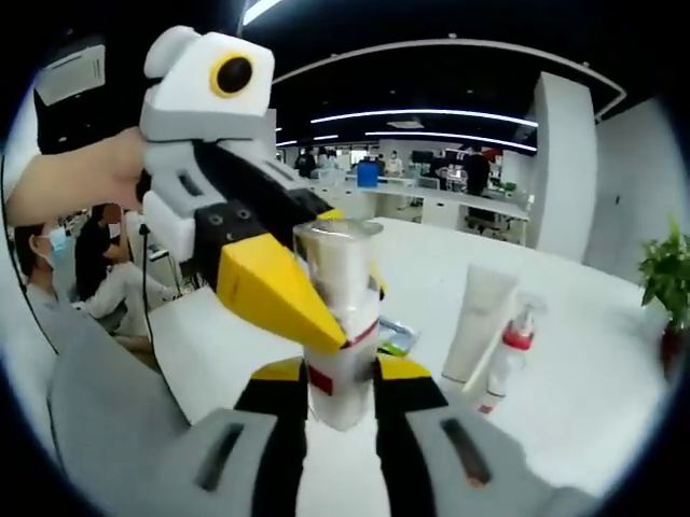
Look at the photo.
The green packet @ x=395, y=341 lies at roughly 353 mm from the camera.
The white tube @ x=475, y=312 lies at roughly 202 mm from the camera.
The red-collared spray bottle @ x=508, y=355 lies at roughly 165 mm from the camera.
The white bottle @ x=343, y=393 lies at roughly 92 mm from the camera.
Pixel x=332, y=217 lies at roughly 108 mm from the camera.
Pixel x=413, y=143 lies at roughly 5023 mm from the camera.
